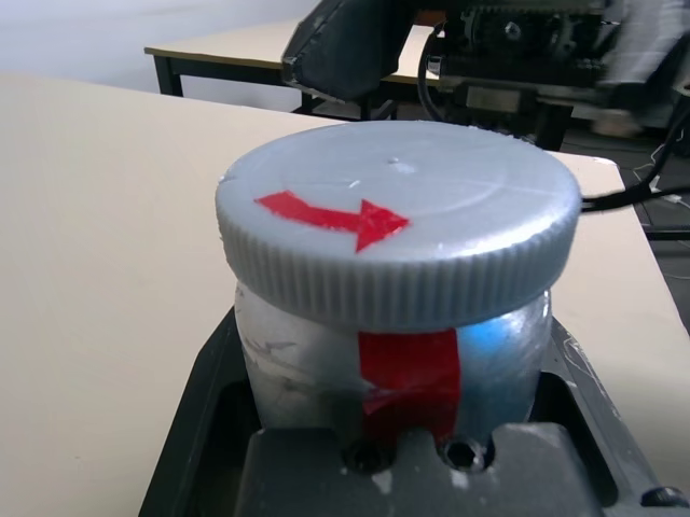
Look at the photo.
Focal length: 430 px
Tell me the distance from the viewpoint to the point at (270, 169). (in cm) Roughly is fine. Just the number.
8
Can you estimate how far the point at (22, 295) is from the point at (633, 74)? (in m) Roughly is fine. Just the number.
0.36
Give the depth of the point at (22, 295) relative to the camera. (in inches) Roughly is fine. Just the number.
11
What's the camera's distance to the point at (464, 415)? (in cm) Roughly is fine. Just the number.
7
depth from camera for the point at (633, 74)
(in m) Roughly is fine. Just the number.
0.14
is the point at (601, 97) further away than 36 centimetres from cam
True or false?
False
